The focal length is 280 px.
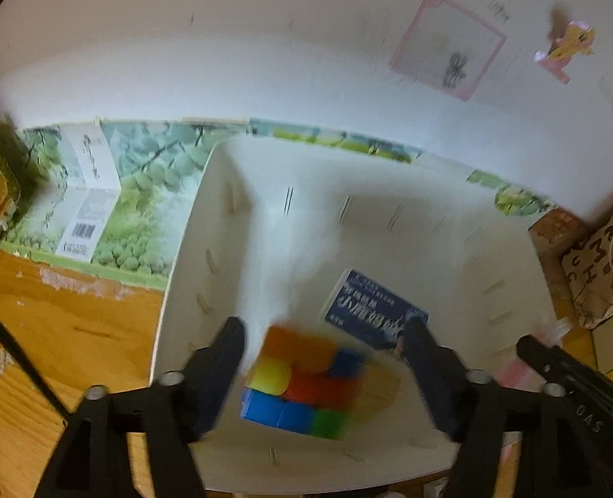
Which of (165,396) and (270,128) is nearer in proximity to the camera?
(165,396)

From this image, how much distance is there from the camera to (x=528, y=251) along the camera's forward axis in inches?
8.91

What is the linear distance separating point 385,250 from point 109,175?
0.323 metres

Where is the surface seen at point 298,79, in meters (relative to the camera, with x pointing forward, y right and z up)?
(0.181, -0.007, 0.125)

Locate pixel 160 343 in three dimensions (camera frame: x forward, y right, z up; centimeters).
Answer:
(12.6, -7.7, -4.9)

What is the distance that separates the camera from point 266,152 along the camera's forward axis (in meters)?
0.231

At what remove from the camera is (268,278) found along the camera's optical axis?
0.830 feet

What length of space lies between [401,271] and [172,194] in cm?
26.0

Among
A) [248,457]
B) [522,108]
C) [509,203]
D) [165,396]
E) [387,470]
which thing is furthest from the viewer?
[509,203]

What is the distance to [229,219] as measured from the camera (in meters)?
0.270

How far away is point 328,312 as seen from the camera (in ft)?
0.689

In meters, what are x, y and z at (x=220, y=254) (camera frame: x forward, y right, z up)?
(0.247, -0.078, -0.005)

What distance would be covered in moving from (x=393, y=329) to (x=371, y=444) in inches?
3.97

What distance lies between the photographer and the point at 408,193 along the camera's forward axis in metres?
0.265

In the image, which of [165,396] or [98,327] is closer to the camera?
[165,396]

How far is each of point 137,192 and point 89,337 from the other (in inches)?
6.51

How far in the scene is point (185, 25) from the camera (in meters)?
0.137

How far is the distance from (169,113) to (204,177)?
0.078 metres

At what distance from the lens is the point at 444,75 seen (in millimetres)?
164

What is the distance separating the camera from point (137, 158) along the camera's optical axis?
23.9 cm

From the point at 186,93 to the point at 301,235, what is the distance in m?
0.174

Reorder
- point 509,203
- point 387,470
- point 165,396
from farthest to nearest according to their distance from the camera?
point 509,203 > point 387,470 > point 165,396
